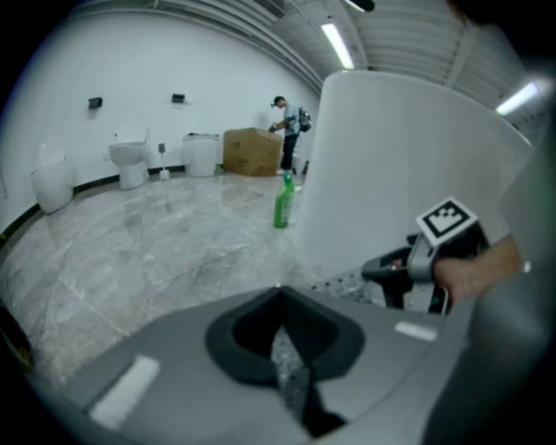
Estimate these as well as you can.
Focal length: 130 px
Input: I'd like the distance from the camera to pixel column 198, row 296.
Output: Approximately 0.249 m
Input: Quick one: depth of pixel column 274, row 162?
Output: Approximately 1.894 m
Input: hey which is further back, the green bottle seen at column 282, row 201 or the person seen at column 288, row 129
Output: The person
